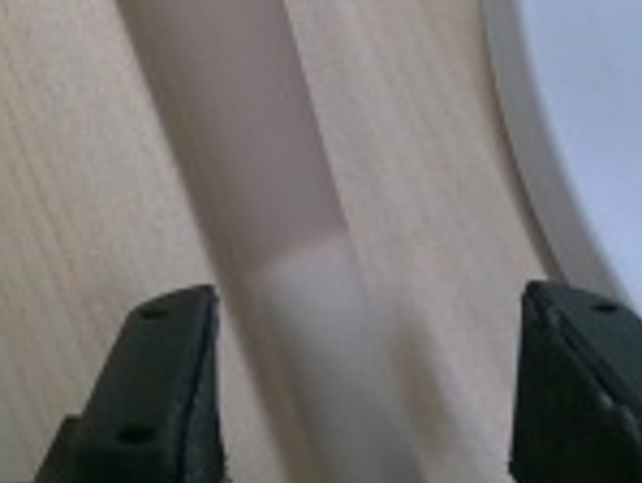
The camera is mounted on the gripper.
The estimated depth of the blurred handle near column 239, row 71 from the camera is 5.3 in.
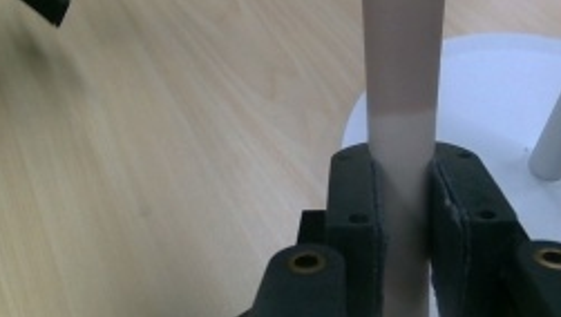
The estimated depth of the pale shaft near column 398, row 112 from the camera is 3.5 in.
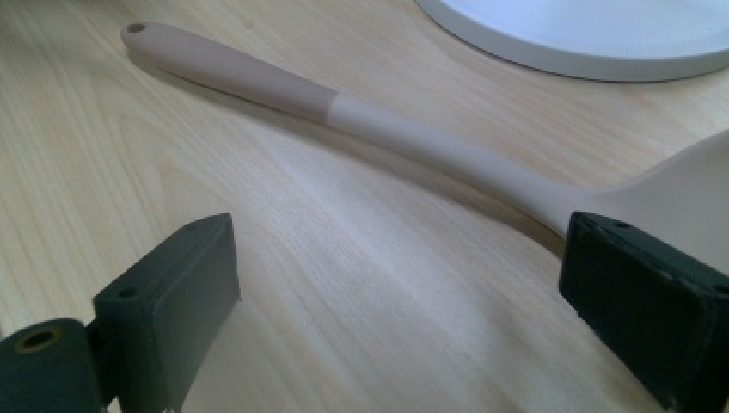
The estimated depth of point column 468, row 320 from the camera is 4.8 in.
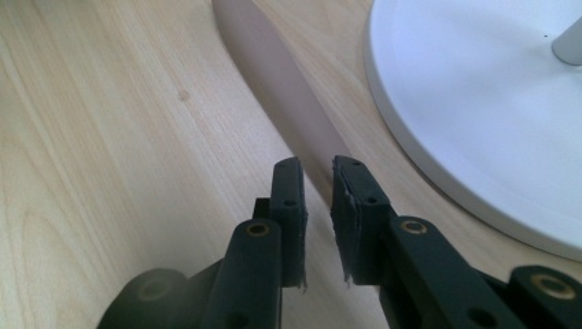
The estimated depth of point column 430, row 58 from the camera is 5.9 in.
